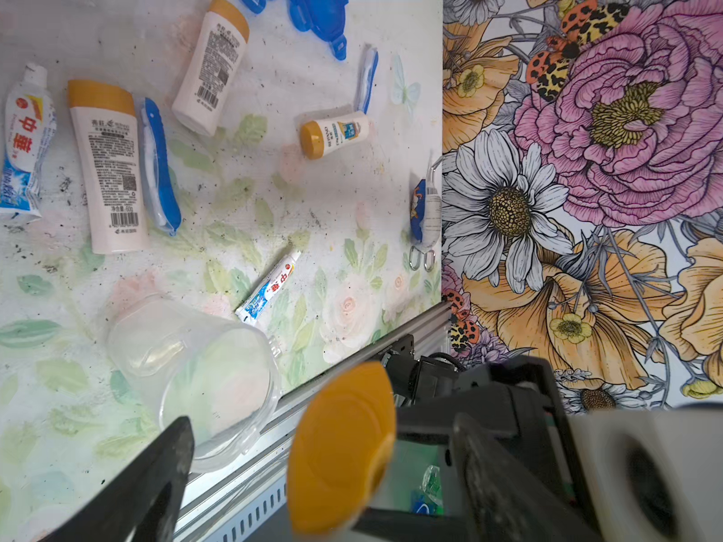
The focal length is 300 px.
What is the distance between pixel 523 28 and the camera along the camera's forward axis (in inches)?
25.52

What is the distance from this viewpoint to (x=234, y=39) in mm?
275

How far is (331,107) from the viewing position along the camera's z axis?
42.2 cm

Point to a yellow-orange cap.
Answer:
(338, 450)

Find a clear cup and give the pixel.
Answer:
[192,366]

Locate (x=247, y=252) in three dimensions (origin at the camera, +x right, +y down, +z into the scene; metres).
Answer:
(-0.131, -0.020, 0.332)

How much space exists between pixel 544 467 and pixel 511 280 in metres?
0.655

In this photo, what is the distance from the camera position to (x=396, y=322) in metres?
0.613

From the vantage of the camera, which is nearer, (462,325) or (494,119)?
(494,119)

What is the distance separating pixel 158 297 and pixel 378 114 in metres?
0.427

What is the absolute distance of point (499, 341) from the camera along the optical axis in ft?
2.529

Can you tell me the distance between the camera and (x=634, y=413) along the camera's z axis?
0.101m

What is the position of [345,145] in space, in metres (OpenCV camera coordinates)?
(-0.026, -0.177, 0.452)

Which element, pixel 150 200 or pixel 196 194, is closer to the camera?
pixel 150 200

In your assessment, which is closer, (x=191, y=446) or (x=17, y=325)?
(x=191, y=446)

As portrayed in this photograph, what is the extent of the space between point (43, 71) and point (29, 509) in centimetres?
29.6

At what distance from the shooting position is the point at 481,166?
73.4cm

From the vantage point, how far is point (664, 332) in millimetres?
597

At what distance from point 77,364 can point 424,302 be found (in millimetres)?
603
